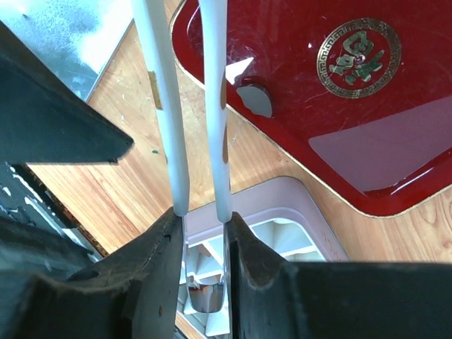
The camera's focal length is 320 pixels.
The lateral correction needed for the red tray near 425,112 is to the right.
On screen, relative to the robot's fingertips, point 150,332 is lower.
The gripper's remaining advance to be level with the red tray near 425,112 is 4.2 inches.
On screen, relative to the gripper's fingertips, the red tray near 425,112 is higher.
